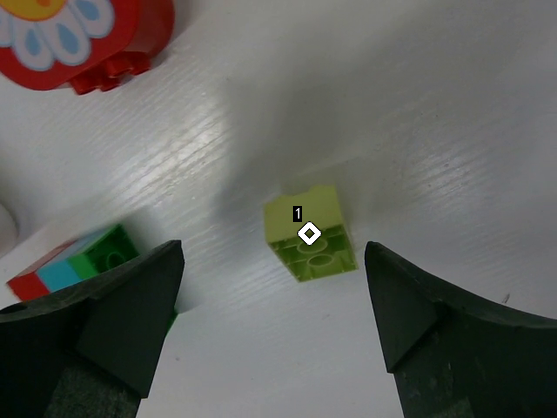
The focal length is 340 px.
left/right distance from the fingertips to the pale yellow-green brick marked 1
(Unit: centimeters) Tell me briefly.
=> Probably 1.5 cm to the right.
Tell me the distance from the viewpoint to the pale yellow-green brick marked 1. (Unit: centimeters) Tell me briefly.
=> Looks like 13.7 cm.
